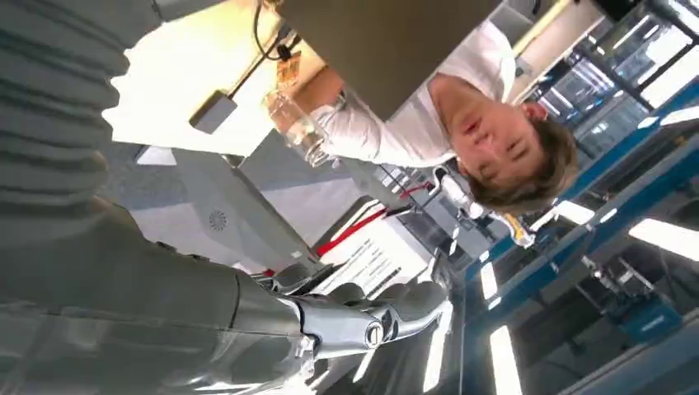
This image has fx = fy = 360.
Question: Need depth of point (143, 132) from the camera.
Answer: 50.1 cm

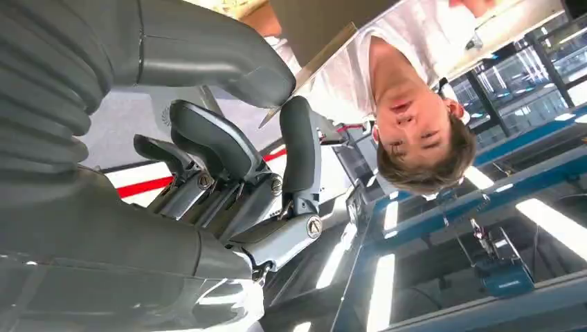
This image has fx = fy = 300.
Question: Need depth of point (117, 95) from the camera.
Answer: 208.2 cm

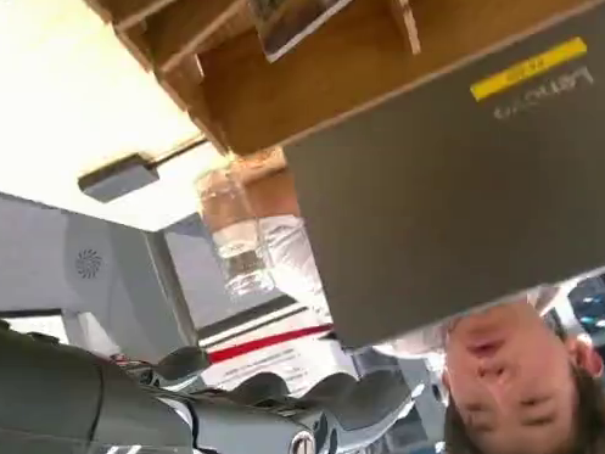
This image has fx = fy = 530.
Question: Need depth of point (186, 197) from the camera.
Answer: 67.6 cm

